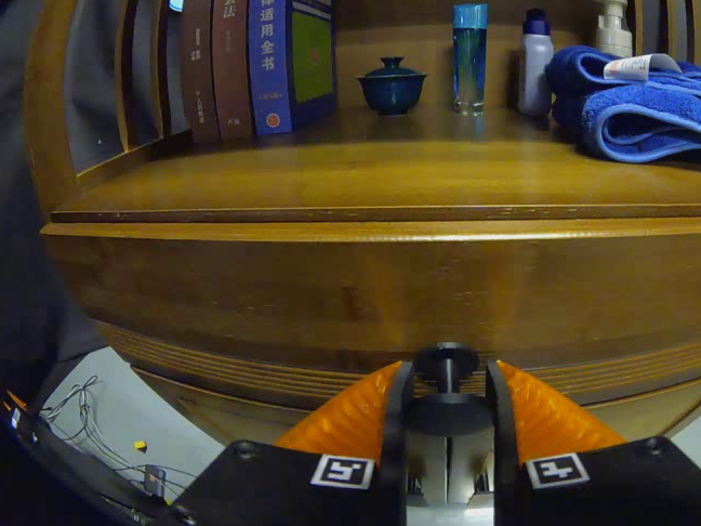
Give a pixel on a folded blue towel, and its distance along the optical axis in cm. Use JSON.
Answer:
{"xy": [672, 115], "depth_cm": 11.3}

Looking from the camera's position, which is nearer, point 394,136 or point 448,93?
point 394,136

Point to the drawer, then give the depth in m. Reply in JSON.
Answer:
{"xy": [445, 288], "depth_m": 0.132}

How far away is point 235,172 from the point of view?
0.651ft

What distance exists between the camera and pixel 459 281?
0.422ft

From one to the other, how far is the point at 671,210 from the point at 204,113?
0.383 meters

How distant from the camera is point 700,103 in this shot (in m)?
0.102

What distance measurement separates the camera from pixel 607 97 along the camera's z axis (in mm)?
133

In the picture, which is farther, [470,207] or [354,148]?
[354,148]

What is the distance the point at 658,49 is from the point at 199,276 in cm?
50.7

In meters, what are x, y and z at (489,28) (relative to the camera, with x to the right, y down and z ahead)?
(0.151, -0.336, 0.323)

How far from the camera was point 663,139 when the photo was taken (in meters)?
0.127

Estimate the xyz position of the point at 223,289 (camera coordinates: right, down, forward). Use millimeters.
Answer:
(-60, 15, 157)

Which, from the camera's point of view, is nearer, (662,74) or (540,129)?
(662,74)

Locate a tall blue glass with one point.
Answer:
(468, 55)

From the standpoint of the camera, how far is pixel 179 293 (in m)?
0.166

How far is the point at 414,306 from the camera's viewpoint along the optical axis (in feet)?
0.459

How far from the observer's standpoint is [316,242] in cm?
13.1

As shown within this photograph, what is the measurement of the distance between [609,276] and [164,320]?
0.735 ft

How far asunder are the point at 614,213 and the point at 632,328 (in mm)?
67

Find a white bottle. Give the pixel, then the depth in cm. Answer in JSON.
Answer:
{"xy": [534, 63], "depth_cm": 26.0}

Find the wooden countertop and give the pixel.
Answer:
(423, 174)

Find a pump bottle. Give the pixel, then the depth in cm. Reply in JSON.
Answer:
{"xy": [612, 25], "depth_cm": 21.6}
